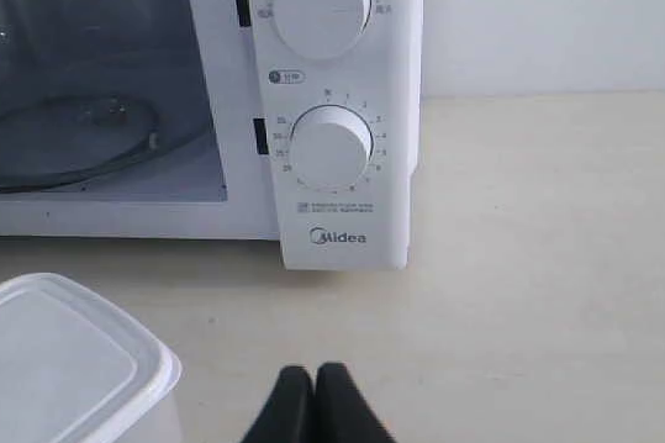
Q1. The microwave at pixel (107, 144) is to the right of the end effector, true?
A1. no

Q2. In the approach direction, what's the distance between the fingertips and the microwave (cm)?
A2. 37.2

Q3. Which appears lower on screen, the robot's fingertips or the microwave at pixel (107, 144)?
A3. the robot's fingertips

